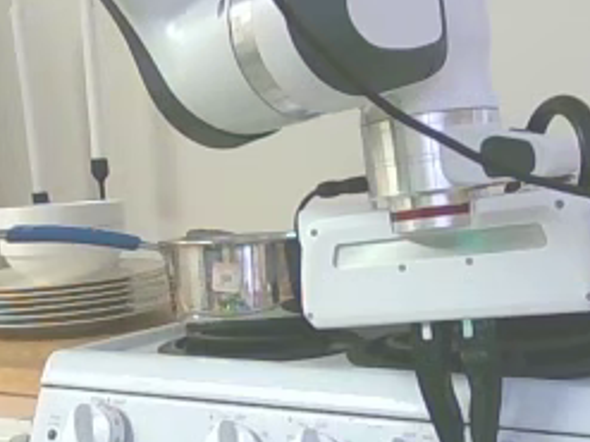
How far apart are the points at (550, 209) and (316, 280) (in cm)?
16.4
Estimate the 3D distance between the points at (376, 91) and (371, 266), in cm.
13.6
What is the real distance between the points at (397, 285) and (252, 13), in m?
0.193
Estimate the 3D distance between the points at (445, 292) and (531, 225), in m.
0.067
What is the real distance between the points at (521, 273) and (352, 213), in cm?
11.7
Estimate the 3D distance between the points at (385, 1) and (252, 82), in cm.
8.3
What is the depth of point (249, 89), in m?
0.514
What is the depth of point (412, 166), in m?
0.552
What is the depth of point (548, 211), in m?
0.539
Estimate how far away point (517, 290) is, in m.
0.556
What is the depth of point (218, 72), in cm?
52.1
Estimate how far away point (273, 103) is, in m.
0.516
